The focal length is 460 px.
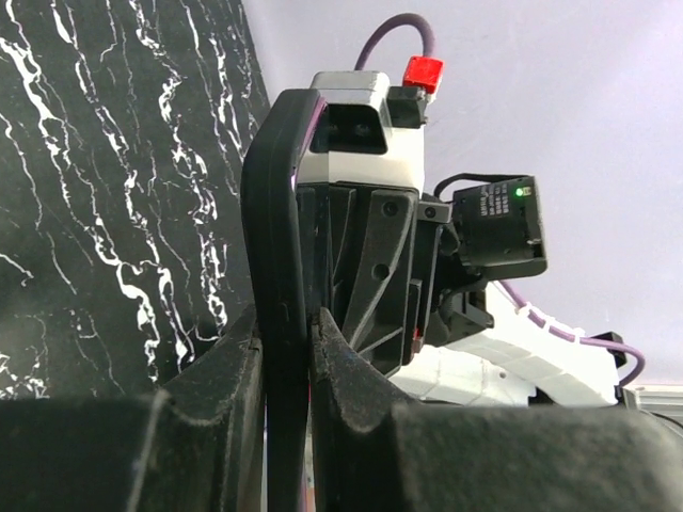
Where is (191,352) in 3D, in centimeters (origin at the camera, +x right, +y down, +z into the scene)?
(-16.0, 10.3, 47.6)

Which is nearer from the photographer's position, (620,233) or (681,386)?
(620,233)

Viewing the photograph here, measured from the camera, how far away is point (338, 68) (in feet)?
2.259

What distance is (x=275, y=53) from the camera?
704mm

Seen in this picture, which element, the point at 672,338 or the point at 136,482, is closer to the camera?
the point at 136,482

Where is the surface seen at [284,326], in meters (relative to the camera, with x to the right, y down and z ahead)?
(-0.014, 0.017, 0.109)

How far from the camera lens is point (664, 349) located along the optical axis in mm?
714

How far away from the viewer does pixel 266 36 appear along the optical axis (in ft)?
2.271

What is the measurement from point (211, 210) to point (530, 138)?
0.436 m

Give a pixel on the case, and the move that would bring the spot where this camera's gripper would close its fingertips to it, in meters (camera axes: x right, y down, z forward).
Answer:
(278, 213), offset (0.004, -0.028, -0.050)

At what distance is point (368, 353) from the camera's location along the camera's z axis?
0.247 metres

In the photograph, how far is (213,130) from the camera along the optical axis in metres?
0.559

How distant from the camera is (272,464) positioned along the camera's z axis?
0.115 metres

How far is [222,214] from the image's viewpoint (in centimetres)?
55.6

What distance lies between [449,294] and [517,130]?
0.387 metres

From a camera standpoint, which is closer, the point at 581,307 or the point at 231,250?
the point at 231,250

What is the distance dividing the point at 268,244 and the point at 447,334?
0.300 m

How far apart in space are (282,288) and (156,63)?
46.4cm
